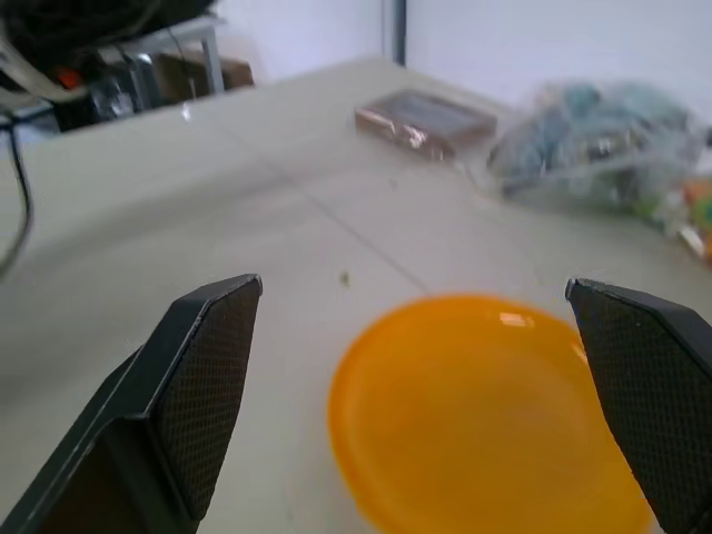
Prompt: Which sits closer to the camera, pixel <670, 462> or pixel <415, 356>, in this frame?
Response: pixel <670, 462>

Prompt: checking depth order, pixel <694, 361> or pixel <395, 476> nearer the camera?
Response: pixel <694, 361>

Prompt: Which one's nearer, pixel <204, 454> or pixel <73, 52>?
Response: pixel <204, 454>

